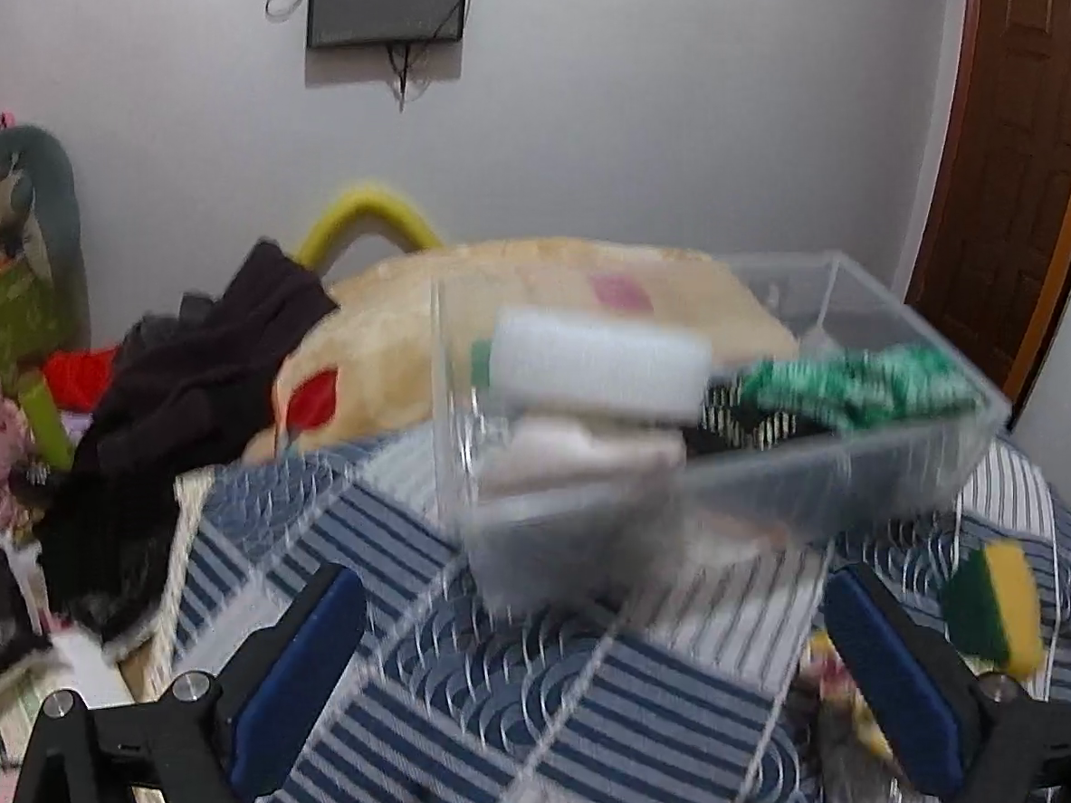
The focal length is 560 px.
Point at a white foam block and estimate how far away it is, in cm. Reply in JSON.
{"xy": [597, 370], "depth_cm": 18.3}
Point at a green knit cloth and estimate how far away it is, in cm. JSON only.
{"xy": [859, 388], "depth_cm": 22.7}
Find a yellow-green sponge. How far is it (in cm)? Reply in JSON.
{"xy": [990, 610], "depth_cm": 18.3}
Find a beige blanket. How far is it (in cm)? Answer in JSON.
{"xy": [597, 280], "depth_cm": 29.6}
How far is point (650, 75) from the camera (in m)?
1.366
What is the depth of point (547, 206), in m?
1.507
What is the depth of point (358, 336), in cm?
57.2
